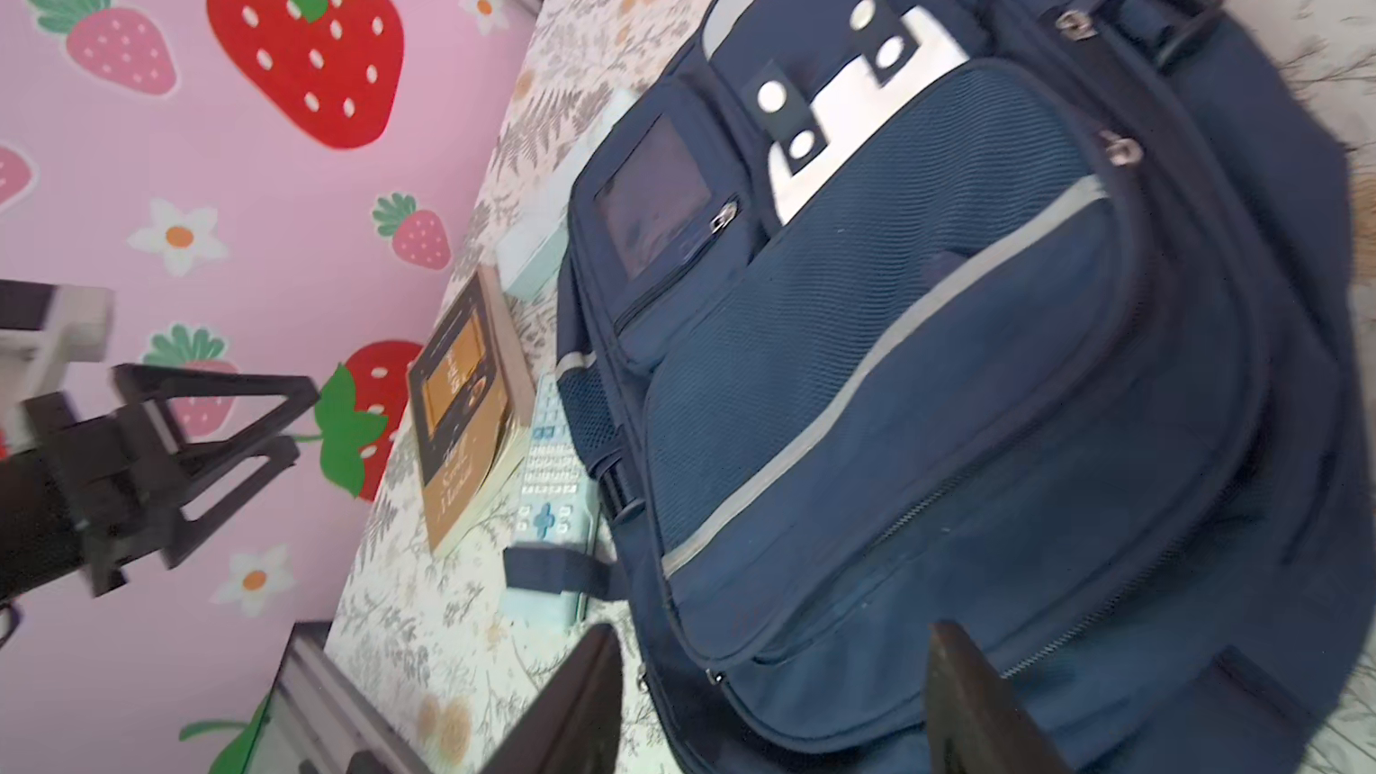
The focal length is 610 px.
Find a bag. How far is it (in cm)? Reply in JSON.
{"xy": [954, 370], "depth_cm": 19.2}
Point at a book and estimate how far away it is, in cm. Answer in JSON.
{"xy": [473, 397], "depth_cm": 52.4}
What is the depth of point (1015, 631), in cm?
17.5
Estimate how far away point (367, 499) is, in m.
0.671
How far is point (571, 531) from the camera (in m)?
0.400
